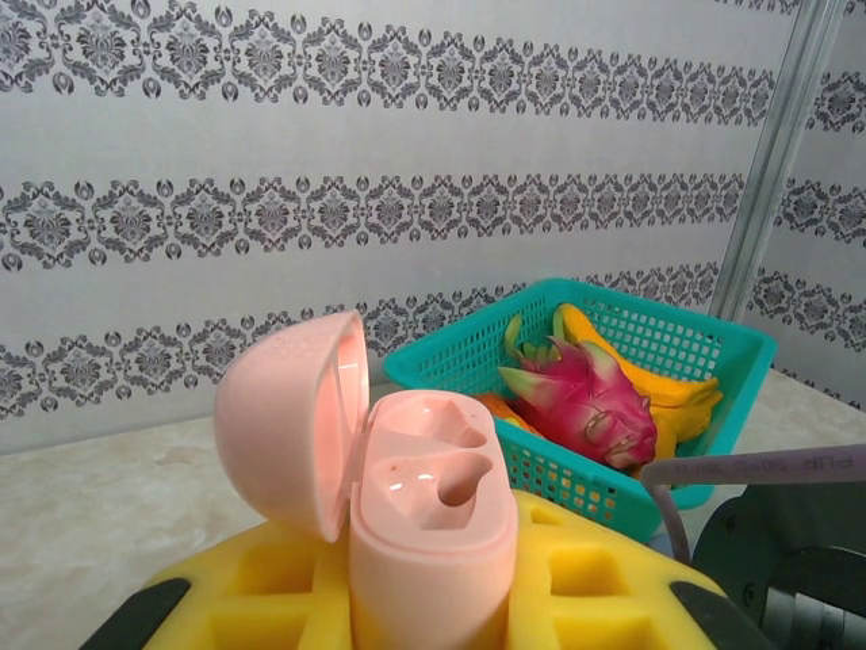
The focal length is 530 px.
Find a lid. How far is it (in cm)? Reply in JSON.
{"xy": [292, 398], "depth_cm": 6.3}
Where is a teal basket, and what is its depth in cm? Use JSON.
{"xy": [681, 344], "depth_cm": 60.5}
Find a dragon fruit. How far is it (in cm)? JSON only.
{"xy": [575, 398], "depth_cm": 45.6}
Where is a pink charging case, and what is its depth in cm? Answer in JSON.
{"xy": [416, 470], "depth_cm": 7.7}
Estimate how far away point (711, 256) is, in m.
0.813
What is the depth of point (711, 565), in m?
0.171
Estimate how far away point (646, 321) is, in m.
0.628
